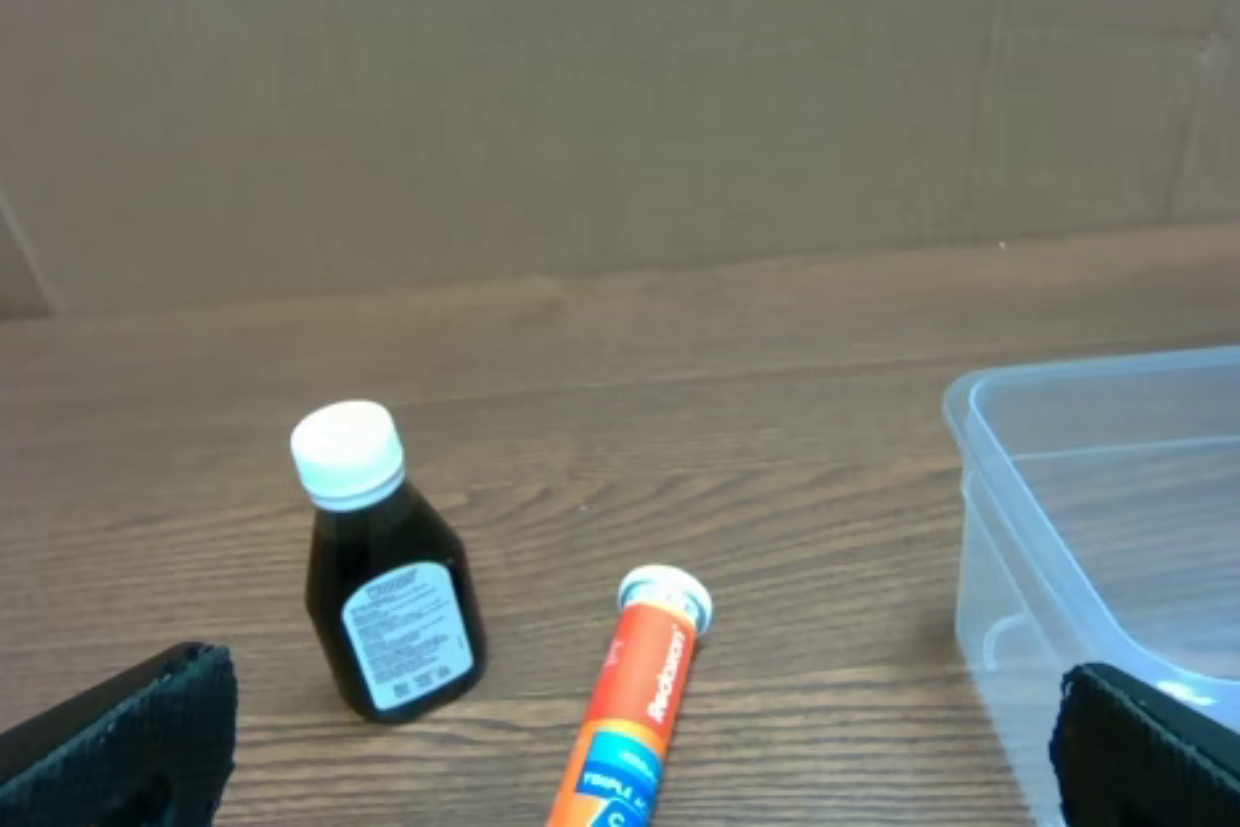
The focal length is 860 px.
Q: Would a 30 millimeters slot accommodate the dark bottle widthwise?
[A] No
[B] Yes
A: [A]
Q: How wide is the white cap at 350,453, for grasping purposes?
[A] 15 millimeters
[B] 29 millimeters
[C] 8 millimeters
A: [B]
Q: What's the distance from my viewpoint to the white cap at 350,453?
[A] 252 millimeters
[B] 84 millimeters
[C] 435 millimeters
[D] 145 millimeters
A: [A]
